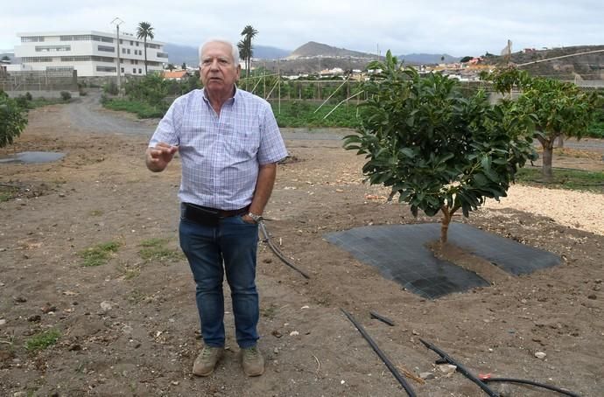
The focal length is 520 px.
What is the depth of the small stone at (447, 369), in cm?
289.1
